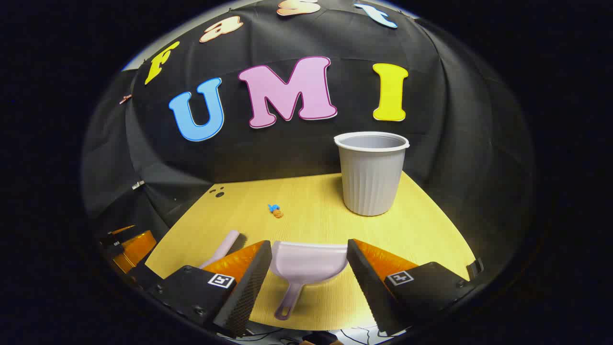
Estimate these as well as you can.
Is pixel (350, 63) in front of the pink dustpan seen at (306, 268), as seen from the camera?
nope
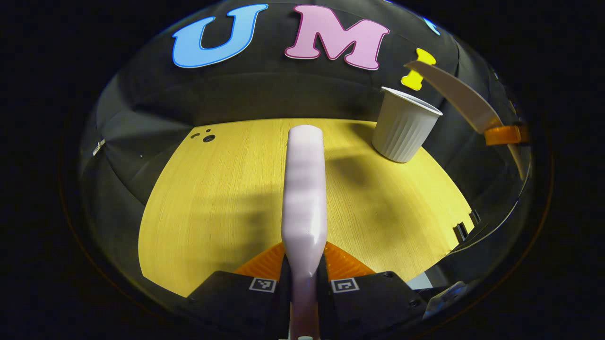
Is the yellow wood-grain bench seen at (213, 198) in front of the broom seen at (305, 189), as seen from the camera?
nope
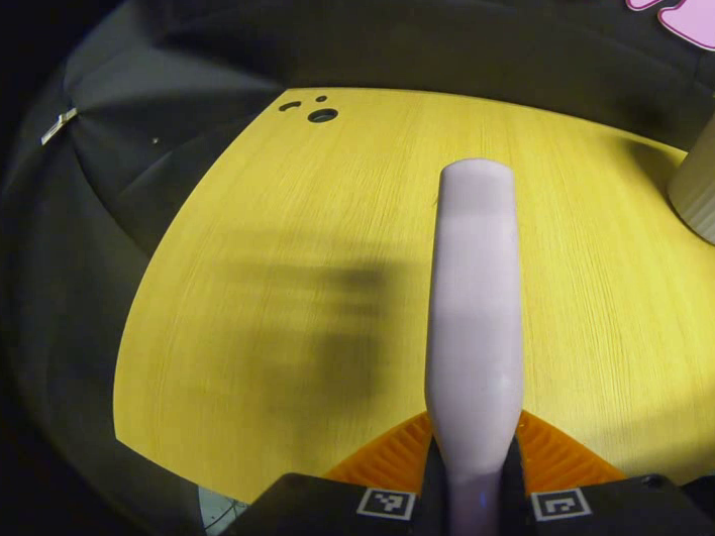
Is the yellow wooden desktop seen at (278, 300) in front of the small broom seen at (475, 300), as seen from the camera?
nope
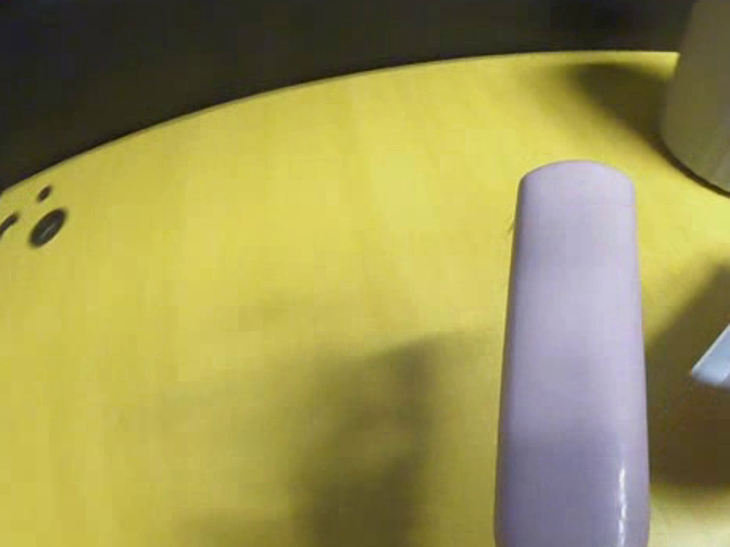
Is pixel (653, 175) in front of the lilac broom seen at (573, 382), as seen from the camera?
nope
